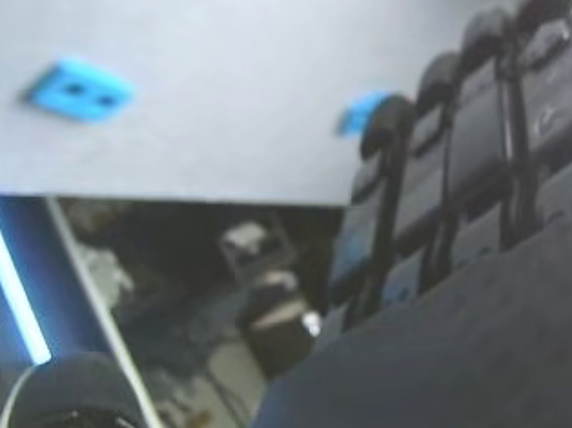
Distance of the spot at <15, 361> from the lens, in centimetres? 55.0
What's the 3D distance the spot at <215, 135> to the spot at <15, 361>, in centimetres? 27.6
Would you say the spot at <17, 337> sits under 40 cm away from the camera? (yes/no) No
